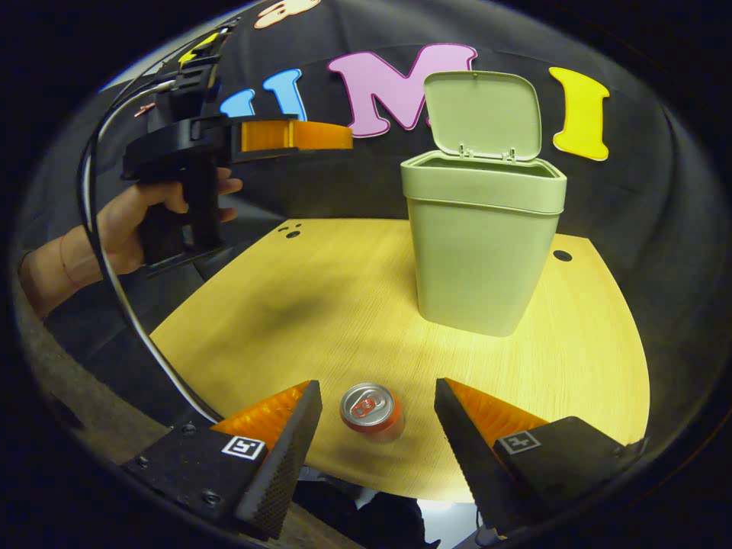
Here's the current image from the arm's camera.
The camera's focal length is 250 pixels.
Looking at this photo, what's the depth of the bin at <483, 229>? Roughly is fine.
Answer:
About 25 centimeters
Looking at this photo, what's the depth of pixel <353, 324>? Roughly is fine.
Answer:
About 41 centimeters
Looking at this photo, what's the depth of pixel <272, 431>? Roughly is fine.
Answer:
About 8 centimeters
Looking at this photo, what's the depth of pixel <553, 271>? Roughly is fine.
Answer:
About 44 centimeters
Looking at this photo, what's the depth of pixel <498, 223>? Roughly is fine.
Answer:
About 24 centimeters
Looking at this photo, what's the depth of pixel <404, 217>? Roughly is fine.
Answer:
About 74 centimeters
